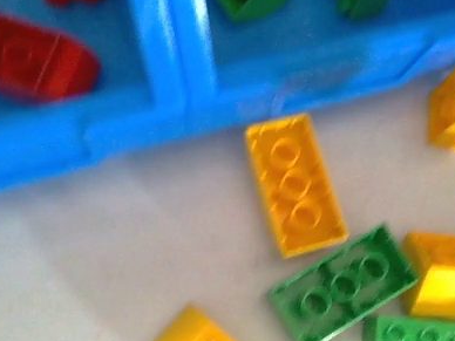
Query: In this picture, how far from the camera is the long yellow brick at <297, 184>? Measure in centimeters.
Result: 22.0 cm
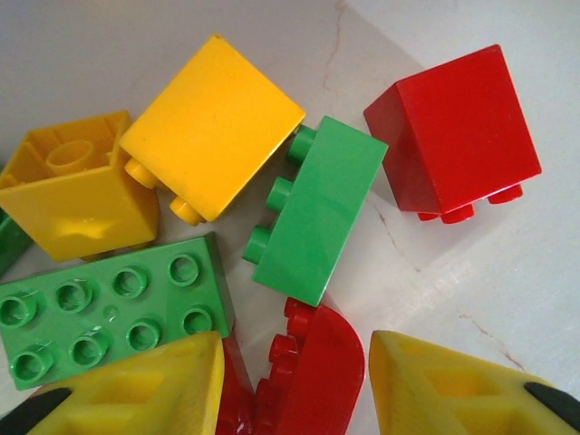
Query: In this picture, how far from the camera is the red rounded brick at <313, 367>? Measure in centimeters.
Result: 9.8 cm
